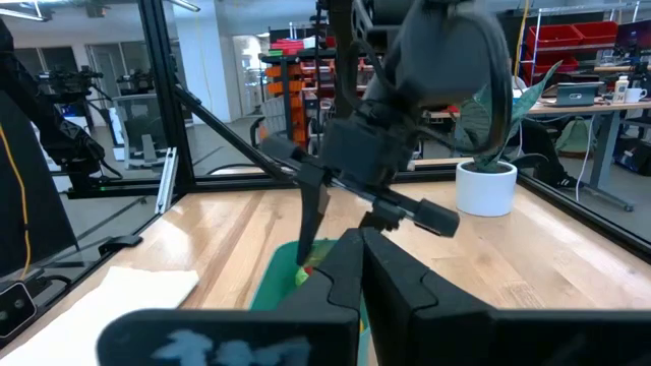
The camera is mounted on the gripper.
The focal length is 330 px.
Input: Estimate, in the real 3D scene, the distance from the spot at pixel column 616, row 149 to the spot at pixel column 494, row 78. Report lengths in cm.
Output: around 405.0 cm
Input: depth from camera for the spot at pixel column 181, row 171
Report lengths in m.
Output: around 0.726 m
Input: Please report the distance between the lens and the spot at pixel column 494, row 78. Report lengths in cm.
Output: around 21.0 cm
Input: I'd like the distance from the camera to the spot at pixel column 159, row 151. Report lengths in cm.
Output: around 292.1 cm
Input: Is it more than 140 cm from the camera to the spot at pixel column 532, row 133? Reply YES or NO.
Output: YES
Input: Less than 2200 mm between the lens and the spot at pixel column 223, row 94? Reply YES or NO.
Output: NO
